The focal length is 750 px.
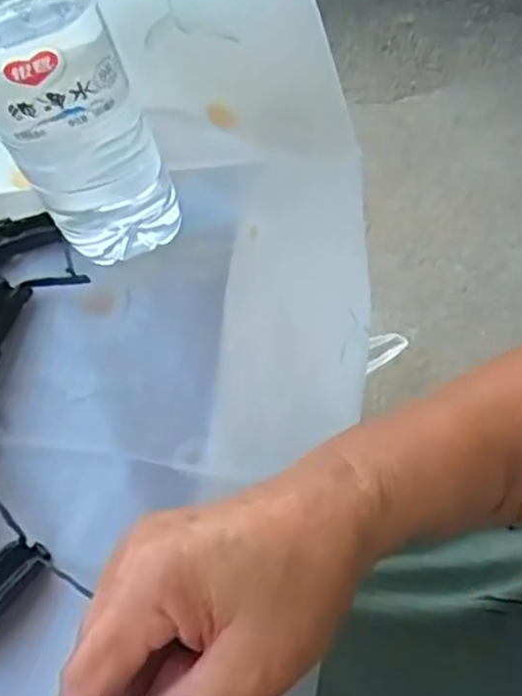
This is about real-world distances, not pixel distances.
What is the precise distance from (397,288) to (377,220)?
10.3cm

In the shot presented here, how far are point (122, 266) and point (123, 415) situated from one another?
89 mm

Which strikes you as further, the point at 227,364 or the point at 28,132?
the point at 227,364

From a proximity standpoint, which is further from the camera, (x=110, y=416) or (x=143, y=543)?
(x=110, y=416)

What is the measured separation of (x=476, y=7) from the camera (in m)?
1.236

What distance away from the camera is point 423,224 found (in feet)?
3.343

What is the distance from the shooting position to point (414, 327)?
0.968 meters

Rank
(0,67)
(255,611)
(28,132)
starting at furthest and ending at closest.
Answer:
(28,132) > (0,67) > (255,611)

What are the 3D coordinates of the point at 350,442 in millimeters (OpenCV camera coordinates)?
(35, 36, 296)

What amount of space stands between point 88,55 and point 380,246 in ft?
2.456

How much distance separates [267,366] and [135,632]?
0.148 metres

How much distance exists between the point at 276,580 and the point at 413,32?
118.6 centimetres

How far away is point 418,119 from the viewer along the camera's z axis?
1.118 m

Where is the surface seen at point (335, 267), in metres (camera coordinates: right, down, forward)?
(0.036, -0.039, 0.363)

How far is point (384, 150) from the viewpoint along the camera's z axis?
1.071 meters

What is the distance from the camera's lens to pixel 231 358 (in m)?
0.369

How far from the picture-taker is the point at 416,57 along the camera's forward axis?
3.938 ft

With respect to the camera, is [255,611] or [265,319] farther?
[265,319]

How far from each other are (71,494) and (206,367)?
0.267 feet

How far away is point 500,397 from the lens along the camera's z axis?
31.0 cm

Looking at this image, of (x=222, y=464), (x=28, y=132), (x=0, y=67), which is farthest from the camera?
(x=222, y=464)

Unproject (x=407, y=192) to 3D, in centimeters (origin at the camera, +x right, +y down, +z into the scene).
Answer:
(20.8, -22.0, 103.9)

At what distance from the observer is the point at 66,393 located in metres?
0.370
